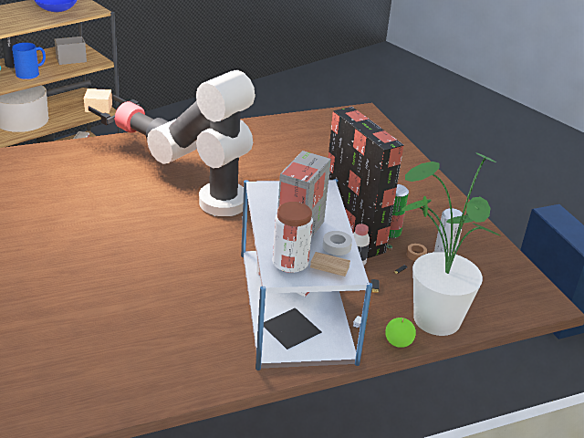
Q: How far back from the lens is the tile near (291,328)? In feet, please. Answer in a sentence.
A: The tile near (291,328) sits 5.6 feet from the camera.
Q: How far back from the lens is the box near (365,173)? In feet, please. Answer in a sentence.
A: The box near (365,173) sits 6.2 feet from the camera.
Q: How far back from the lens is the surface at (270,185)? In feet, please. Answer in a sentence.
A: The surface at (270,185) sits 5.9 feet from the camera.
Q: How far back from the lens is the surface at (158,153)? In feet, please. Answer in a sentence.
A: The surface at (158,153) sits 7.0 feet from the camera.
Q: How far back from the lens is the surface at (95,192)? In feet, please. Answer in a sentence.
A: The surface at (95,192) sits 7.0 feet from the camera.
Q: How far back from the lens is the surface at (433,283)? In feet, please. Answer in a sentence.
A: The surface at (433,283) sits 5.5 feet from the camera.
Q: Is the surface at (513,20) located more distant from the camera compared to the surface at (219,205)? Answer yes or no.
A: Yes.
